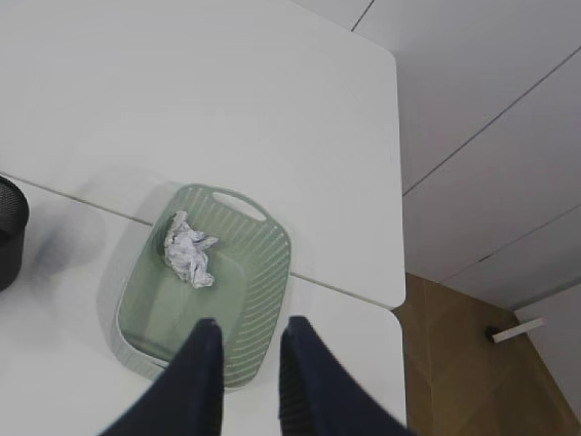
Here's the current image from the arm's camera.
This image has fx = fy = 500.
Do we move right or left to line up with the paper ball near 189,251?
left
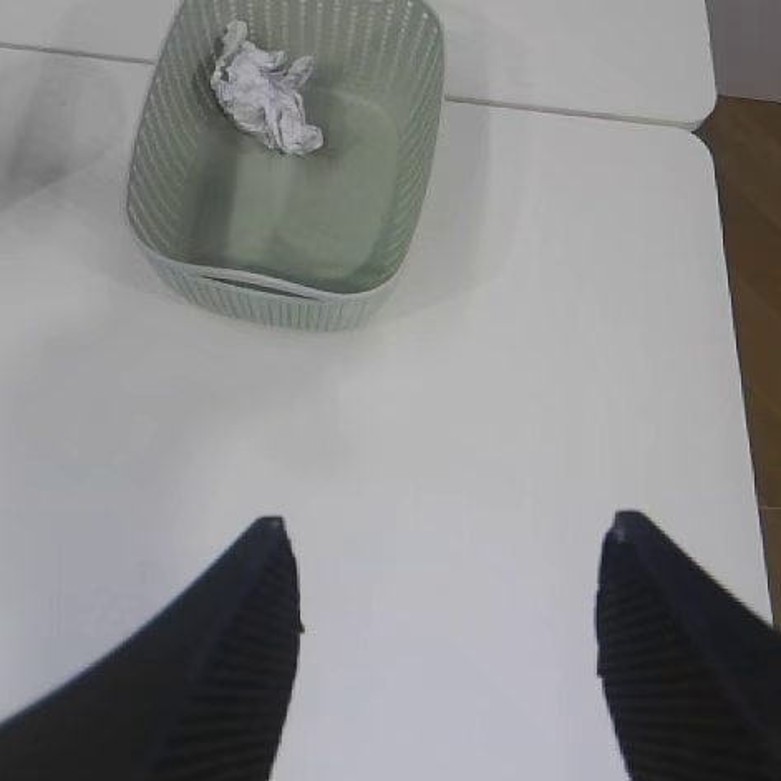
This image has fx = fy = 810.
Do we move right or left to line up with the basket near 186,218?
left
